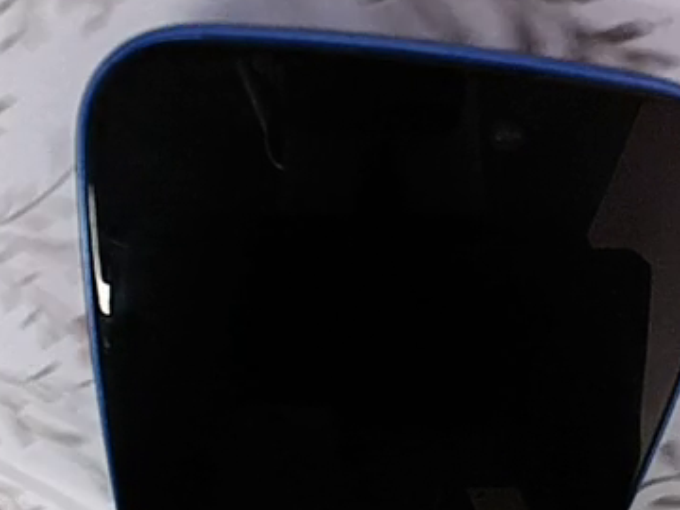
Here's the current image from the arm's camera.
**how far is the blue-edged phone @ (388, 359) from the spot at pixel (161, 303) in real life
A rough figure will do. Reply in plain English.**
They're about 1 inch apart.

**Where along the depth axis is the blue-edged phone @ (388, 359), counting from the camera? A rough figure will do. Reply in plain English.**
The camera is 3 inches from the blue-edged phone @ (388, 359).

**Are the camera and the spot at pixel (161, 303) separated by more than 2.1 inches?**
Yep

